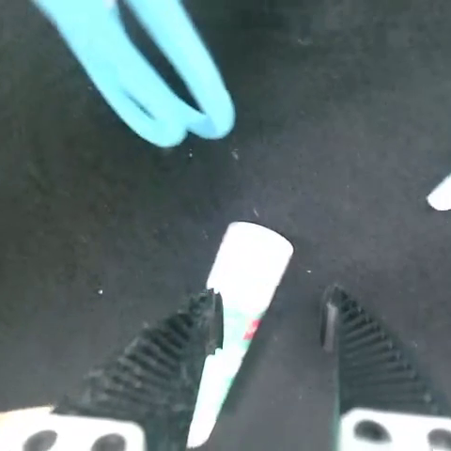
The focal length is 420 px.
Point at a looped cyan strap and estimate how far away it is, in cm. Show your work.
Location: (163, 93)
Opposite edges: (99, 90), (192, 22)
Size in the image = √((192 - 99)² + (90 - 22)²) = 115 px
Real size ≈ 3.4 cm
Distance = focal length · real size / size in the image = 420 · 3.4 / 115 = 12.4 cm
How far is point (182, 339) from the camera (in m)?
0.102
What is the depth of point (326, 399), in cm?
17.9
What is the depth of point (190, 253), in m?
0.149
